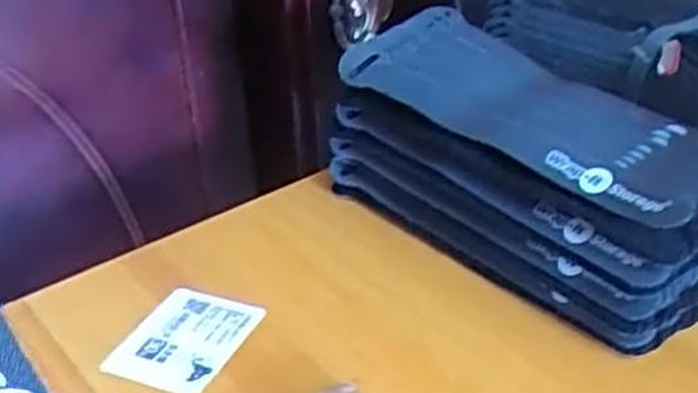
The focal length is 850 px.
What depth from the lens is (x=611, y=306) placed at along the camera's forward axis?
35.1 centimetres

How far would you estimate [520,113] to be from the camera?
39.8cm

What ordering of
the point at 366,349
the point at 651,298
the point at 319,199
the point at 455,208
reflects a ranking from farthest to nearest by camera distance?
1. the point at 319,199
2. the point at 455,208
3. the point at 366,349
4. the point at 651,298

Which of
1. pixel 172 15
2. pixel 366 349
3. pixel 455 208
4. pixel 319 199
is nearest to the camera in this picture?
pixel 366 349

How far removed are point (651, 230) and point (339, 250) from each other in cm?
16.9

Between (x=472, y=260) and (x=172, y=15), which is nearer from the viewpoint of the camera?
(x=472, y=260)

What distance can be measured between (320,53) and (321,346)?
267 mm

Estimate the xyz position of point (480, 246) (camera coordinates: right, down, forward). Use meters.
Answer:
(0.064, 0.024, 0.408)

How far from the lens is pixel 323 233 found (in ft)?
1.503

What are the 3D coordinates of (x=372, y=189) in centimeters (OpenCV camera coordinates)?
(1.3, -0.4, 45.8)

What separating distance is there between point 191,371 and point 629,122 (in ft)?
0.739

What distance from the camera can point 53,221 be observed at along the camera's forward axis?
0.539 metres

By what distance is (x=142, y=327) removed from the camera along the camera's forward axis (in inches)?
15.26

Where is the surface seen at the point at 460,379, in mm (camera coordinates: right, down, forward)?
(47, 76, 354)

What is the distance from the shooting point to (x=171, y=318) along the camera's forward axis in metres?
0.393

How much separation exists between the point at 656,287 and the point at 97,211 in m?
0.359

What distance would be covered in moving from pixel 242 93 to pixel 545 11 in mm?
228

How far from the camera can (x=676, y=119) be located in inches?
15.24

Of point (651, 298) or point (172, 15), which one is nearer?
point (651, 298)

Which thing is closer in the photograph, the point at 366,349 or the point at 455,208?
the point at 366,349

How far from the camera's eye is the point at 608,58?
43.9 centimetres

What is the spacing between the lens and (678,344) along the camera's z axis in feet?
1.170

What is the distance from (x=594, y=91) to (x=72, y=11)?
303 millimetres
